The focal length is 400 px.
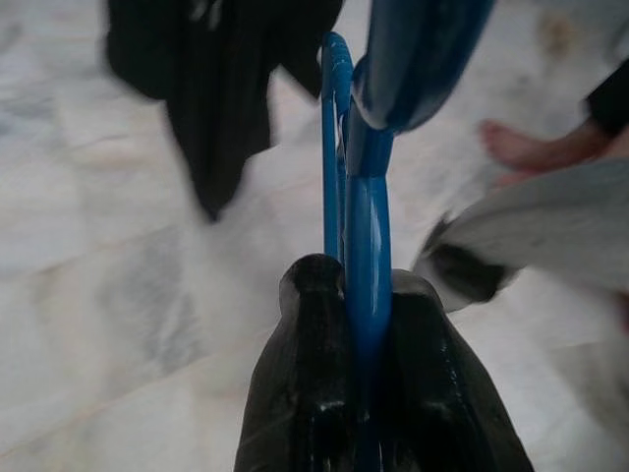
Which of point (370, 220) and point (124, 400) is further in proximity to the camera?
point (124, 400)

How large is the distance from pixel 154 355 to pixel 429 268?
0.495 m

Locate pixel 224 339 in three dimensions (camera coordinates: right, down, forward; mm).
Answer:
(-164, 181, 703)

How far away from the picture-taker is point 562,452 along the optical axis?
2.615 ft

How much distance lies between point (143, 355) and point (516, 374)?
724 millimetres

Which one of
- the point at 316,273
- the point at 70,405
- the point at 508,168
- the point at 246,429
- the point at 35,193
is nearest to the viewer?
the point at 246,429

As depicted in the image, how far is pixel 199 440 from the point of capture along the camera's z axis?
2.128 ft

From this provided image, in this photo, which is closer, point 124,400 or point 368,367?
point 368,367

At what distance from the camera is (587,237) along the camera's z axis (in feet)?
0.926

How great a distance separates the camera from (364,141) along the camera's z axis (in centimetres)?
6.8

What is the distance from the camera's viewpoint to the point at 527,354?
0.828 m

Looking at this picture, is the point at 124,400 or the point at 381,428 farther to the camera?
the point at 124,400

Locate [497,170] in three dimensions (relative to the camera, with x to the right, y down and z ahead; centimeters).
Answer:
(42.9, -16.0, 93.7)

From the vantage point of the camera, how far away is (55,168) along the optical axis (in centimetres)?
76.2

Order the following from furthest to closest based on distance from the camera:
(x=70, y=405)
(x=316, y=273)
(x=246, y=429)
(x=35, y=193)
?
(x=35, y=193) > (x=70, y=405) > (x=316, y=273) > (x=246, y=429)

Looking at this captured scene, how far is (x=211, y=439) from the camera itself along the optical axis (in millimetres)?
652

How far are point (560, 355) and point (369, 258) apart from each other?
96.1 centimetres

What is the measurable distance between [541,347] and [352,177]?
3.050 ft

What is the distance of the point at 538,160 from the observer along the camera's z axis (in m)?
0.901

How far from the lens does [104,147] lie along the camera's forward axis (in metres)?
0.783

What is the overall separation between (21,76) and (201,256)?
51.8 cm

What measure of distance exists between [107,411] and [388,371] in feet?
2.362

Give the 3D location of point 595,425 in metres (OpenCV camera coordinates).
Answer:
(0.582, 0.392, 0.825)
